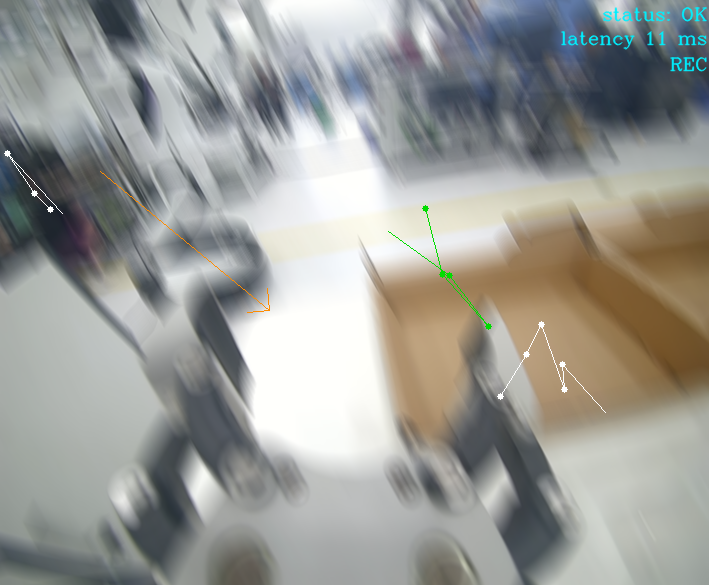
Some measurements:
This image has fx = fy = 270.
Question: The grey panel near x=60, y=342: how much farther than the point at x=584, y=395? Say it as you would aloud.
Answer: twelve centimetres

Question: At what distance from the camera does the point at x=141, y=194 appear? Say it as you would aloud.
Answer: three hundred one centimetres

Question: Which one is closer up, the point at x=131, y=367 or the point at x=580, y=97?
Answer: the point at x=131, y=367

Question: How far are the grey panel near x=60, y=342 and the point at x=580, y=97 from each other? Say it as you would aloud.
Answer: four hundred five centimetres

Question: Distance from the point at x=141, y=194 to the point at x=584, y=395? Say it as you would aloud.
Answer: four hundred five centimetres

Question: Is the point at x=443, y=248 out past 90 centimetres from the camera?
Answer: yep

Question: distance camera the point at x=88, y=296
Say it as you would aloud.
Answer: forty-five centimetres

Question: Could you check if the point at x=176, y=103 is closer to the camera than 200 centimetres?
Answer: yep

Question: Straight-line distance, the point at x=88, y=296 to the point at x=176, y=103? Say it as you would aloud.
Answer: one hundred twelve centimetres

